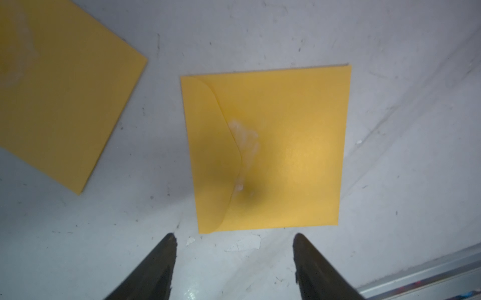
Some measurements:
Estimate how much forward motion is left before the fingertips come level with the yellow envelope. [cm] Close to 4.5 centimetres.
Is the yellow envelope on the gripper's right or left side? Right, I think.
